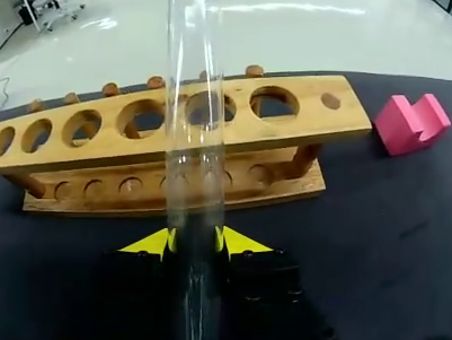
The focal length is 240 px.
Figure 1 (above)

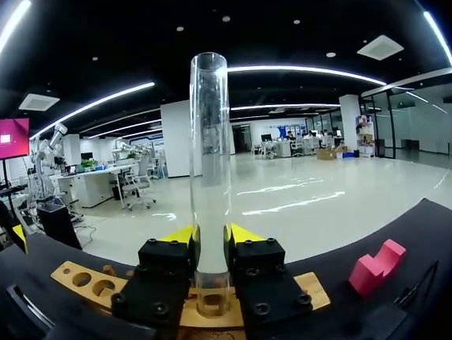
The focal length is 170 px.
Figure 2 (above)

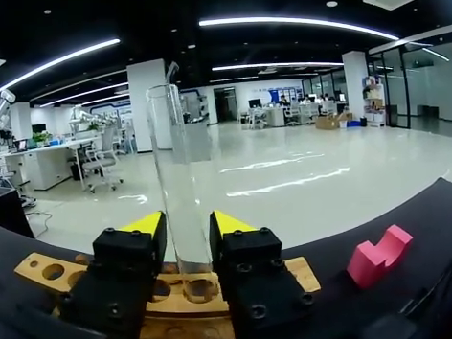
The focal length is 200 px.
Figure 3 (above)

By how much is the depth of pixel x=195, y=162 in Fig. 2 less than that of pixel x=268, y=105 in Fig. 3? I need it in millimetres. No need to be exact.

5000 mm.

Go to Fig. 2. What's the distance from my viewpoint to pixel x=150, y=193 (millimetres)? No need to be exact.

3483 mm.

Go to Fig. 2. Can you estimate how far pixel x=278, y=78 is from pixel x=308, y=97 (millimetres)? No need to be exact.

1774 mm.

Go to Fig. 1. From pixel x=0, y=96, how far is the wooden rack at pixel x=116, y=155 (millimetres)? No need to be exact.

2345 mm.

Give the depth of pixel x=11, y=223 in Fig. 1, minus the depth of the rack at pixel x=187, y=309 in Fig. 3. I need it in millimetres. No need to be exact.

48 mm.

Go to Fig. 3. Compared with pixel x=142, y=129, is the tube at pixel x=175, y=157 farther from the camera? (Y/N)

N.

